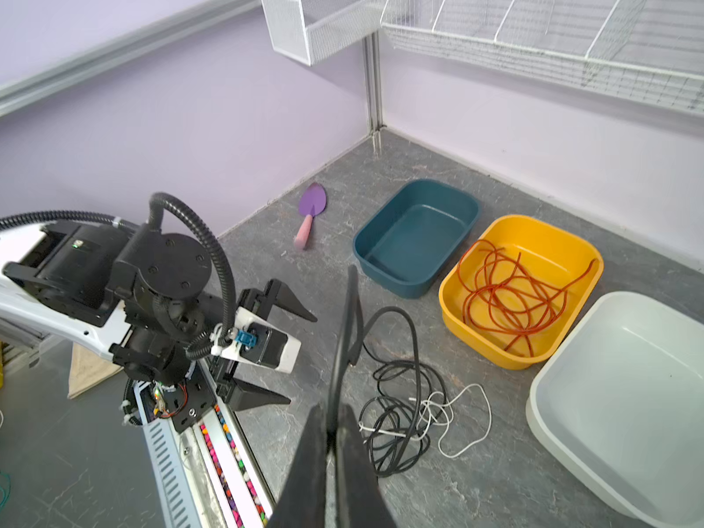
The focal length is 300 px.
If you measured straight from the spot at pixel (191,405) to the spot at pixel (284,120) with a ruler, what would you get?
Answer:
0.628 m
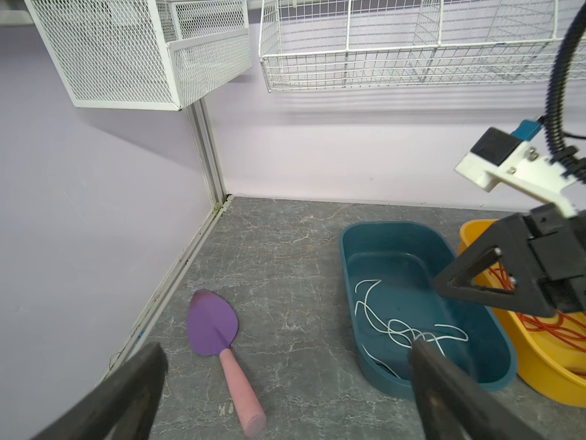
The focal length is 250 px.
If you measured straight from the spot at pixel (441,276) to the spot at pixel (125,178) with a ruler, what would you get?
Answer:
0.446 m
